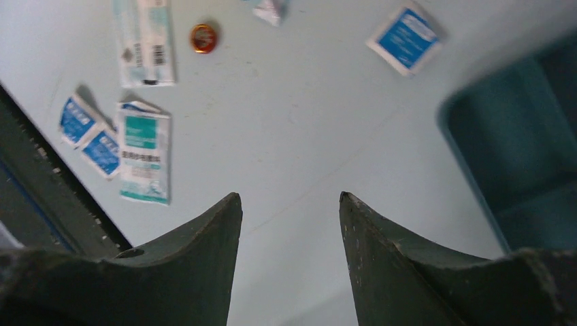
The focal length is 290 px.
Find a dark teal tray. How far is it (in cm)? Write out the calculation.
Position in the image: (509, 118)
Endpoints: (508, 67), (508, 249)
Apparent span = 249 - 67 = 182 px
True span ≈ 15.8 cm
Depth = focal length × true span / apparent span = 290 × 15.8 / 182 = 25.2 cm
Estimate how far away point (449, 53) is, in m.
0.243
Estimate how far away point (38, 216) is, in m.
0.356
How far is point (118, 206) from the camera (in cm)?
33.6
